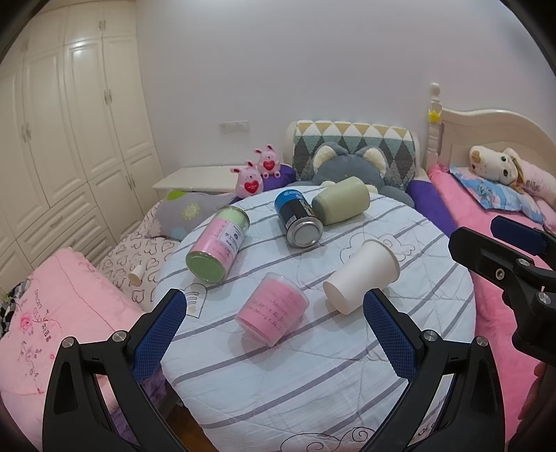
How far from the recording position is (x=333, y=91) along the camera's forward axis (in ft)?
3.31

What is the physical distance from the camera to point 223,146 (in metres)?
1.49

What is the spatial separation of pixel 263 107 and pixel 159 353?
1412 millimetres

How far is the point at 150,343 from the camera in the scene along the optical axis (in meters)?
0.07

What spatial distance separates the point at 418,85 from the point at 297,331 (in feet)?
4.25

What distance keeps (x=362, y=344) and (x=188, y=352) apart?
21.0cm

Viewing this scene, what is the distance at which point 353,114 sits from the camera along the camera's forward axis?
3.430ft

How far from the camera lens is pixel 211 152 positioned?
1555 mm

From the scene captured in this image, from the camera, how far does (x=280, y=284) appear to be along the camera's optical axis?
0.23 meters

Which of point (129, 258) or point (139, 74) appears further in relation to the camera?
point (139, 74)

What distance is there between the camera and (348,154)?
3.033ft

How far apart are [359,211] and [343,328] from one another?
0.25 metres

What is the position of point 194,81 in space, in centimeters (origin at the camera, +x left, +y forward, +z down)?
(58.0, 123.1, -108.1)

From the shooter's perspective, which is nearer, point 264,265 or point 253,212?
point 264,265

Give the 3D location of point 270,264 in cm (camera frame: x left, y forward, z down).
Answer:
(0.5, 34.2, 5.7)

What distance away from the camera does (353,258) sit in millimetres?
254

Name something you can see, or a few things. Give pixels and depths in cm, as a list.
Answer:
- pink cup [273, 313]: 21.1 cm

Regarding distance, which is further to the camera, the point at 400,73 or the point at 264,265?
the point at 400,73
